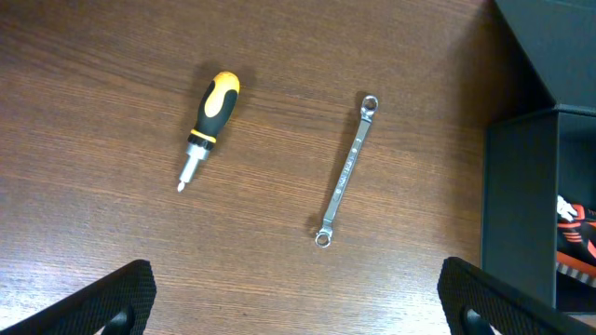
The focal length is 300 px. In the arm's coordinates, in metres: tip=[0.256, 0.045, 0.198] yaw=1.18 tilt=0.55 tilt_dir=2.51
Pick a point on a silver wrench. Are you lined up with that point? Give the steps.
Silver wrench: at (369, 107)
Spot straight below the gripper: (266, 218)
Gap right in the picture ≈ 0.108 m
Gap up in the picture ≈ 0.118 m
Picture right, in the arm's axes = (cos(yaw), sin(yaw)) = (cos(1.18), sin(1.18)) = (0.381, 0.925)
Picture up, in the arm's axes = (-sin(yaw), cos(yaw)) = (-0.925, 0.381)
Move = gap right * picture right + gap up * picture up = 0.108 * (0.381, 0.925) + 0.118 * (-0.925, 0.381) = (-0.068, 0.145) m
Target = tip + move = (0.256, 0.045) + (-0.068, 0.145) = (0.188, 0.190) m
Distance to move = sqrt((-0.068)^2 + 0.145^2) = 0.160 m
Lined up (within 0.02 m)? 0.160 >= 0.02, so no
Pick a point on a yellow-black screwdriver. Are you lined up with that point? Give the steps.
Yellow-black screwdriver: at (220, 97)
Spot straight below the gripper: (266, 218)
Gap right in the picture ≈ -0.045 m
Gap up in the picture ≈ 0.111 m
Picture right, in the arm's axes = (cos(yaw), sin(yaw)) = (cos(1.18), sin(1.18)) = (0.381, 0.925)
Picture up, in the arm's axes = (-sin(yaw), cos(yaw)) = (-0.925, 0.381)
Move = gap right * picture right + gap up * picture up = -0.045 * (0.381, 0.925) + 0.111 * (-0.925, 0.381) = (-0.120, 0.001) m
Target = tip + move = (0.256, 0.045) + (-0.120, 0.001) = (0.136, 0.046) m
Distance to move = sqrt((-0.120)^2 + 0.001^2) = 0.120 m
Lined up (within 0.02 m)? 0.120 >= 0.02, so no
